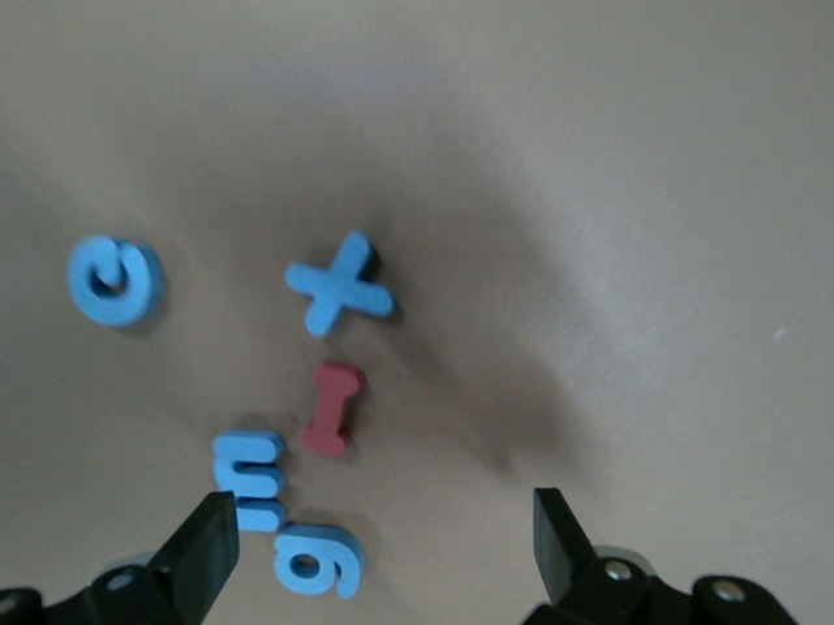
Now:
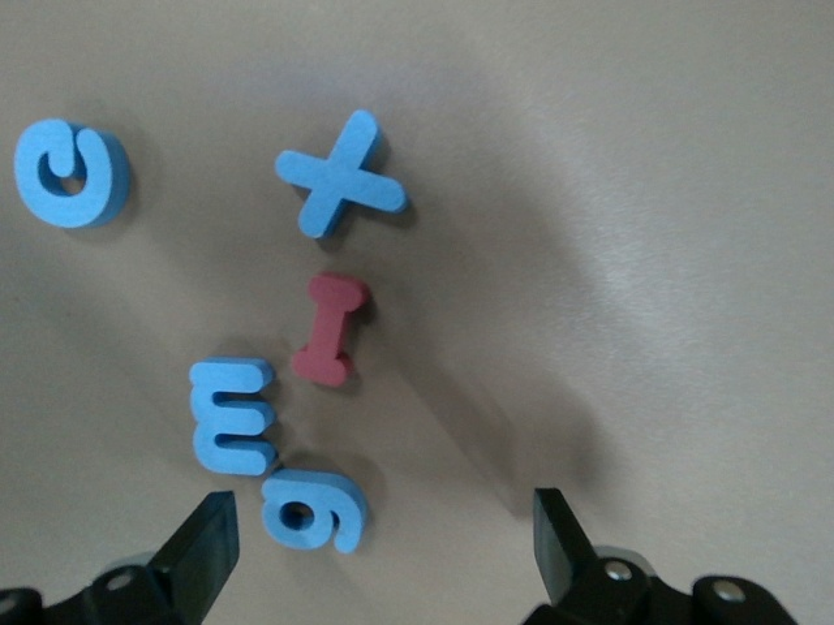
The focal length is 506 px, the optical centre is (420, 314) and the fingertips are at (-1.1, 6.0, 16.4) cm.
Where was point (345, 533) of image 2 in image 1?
[346, 580]
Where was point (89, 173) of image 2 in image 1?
[130, 280]
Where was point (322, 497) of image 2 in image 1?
[326, 550]
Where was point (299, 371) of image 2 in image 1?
[306, 444]
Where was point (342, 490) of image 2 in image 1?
[342, 543]
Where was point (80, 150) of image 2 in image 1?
[122, 260]
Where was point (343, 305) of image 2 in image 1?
[343, 390]
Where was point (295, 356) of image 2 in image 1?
[302, 430]
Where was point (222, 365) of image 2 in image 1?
[240, 438]
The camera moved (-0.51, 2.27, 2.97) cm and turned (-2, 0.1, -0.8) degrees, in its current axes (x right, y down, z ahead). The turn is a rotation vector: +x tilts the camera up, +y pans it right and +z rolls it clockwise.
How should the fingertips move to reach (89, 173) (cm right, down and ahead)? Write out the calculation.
In image 1: (130, 280)
Lens distortion: small
Corrected for the turn = (130, 280) rotated by (2, -0.1, 0.8) degrees = (129, 258)
Shift in y = 258 - 173 = 85 px
Pixels from centre = 258 - 314 = -56 px
Depth = (focal length * move down - pixels from centre * move ahead) / shift = (506 * 2.27 - (-56) * 2.97) / 85 = (1148.62 - (-166.32)) / 85 = 1314.94 / 85 = 15.5 cm
Right of the camera ~ -10.3 cm
Down from the camera ~ -4.4 cm
Offset = (right, down, depth) - fingertips = (-10.3, -4.4, 15.5) - (-1.1, 6.0, 16.4) = (-9.2, -10.4, -0.9) cm
Is that point where the fingertips would close? no
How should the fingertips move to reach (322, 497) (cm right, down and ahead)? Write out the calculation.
In image 1: (326, 550)
Lens distortion: small
Corrected for the turn = (326, 550) rotated by (2, -0.1, 0.8) degrees = (323, 528)
Shift in y = 528 - 497 = 31 px
Pixels from centre = 528 - 314 = 214 px
Depth = (focal length * move down - pixels from centre * move ahead) / shift = (506 * 2.27 - 214 * 2.97) / 31 = (1148.62 - 635.58) / 31 = 513.04 / 31 = 16.5 cm
Right of the camera = (x - centre x) * depth / focal length = (322 - 420) * 16.5 / 506 = -3.2 cm
Down from the camera = (y - centre y) * depth / focal length = (497 - 314) * 16.5 / 506 = 6.0 cm
Offset = (right, down, depth) - fingertips = (-3.2, 6.0, 16.5) - (-1.1, 6.0, 16.4) = (-2.1, 0.0, 0.1) cm
Is that point where the fingertips would close? maybe
